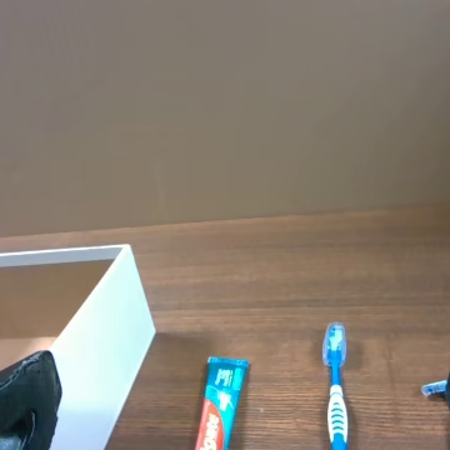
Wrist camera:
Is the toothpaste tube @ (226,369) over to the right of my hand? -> No.
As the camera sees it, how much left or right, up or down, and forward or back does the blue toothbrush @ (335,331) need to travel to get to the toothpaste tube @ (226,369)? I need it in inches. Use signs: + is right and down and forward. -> (-4, 1, 0)
